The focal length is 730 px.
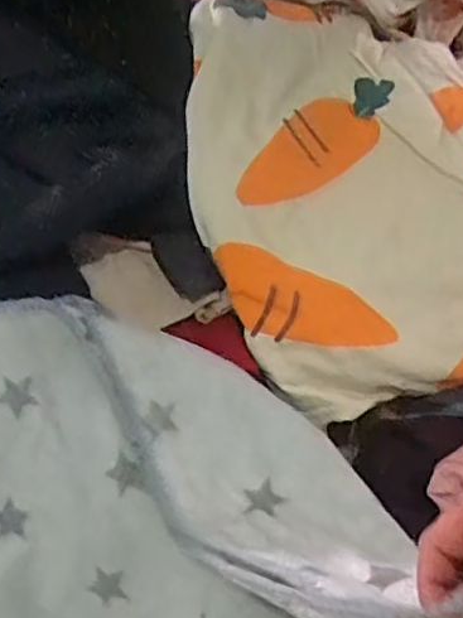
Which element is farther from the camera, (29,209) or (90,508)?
(29,209)

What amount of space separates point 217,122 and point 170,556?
1.428ft

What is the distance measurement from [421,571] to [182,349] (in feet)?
1.270

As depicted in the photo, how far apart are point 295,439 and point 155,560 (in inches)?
6.58

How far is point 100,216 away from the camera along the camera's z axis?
75.7 centimetres

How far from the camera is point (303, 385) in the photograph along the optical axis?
0.723 m

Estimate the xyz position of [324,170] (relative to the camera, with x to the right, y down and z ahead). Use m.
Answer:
(0.103, -0.152, 0.811)

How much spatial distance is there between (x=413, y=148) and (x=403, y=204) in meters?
0.073

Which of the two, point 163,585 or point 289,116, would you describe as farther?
point 289,116

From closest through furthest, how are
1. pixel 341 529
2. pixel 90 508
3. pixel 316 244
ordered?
pixel 341 529 < pixel 90 508 < pixel 316 244

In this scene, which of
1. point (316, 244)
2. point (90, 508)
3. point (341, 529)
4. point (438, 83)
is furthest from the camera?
point (438, 83)

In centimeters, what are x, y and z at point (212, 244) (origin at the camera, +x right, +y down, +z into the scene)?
(-1.9, -6.5, 74.6)

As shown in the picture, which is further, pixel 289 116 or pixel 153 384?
pixel 289 116

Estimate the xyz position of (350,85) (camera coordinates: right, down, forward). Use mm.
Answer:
(141, -265, 877)

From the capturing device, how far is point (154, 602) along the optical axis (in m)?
0.656

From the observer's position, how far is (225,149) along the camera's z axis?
2.514 feet

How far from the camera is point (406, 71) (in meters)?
0.854

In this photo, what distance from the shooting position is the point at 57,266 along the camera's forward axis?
29.57 inches

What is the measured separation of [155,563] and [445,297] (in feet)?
1.257

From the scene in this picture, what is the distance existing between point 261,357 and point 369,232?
0.172 metres

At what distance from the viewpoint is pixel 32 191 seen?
0.747 meters

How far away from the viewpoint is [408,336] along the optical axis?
2.383ft

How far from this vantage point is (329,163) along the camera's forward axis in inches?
31.93
